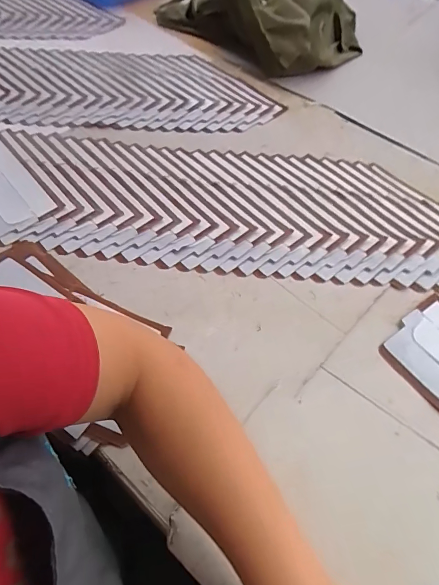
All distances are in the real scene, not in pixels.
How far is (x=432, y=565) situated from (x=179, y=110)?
725mm

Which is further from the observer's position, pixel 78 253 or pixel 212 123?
pixel 212 123

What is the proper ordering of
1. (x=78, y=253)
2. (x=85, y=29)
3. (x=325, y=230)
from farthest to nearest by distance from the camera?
1. (x=85, y=29)
2. (x=325, y=230)
3. (x=78, y=253)

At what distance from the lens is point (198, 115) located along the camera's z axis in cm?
70.0

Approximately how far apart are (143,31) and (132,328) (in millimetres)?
856

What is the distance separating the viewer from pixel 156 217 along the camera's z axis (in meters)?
0.54

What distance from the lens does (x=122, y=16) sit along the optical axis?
88.8 centimetres

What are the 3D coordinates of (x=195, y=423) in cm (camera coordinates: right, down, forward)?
(-1.6, 8.6, 24.6)

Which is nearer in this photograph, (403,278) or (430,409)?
(430,409)

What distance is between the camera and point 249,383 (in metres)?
0.42

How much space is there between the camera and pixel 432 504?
37.6cm

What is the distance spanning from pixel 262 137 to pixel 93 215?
0.34 meters

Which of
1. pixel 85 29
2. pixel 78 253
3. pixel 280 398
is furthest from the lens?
pixel 85 29

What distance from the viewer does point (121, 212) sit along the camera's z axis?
0.54 meters

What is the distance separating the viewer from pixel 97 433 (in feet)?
1.19

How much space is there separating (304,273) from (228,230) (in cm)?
11.9

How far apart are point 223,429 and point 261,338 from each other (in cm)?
21.5

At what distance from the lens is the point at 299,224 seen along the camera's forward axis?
1.843 feet

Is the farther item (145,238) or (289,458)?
(145,238)

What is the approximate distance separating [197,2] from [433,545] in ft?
3.37

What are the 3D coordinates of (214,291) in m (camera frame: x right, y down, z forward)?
(-0.007, 0.000, 0.489)

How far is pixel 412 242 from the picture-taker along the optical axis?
21.86 inches

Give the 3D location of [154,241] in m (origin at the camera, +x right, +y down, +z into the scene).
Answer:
(-0.091, -0.069, 0.521)
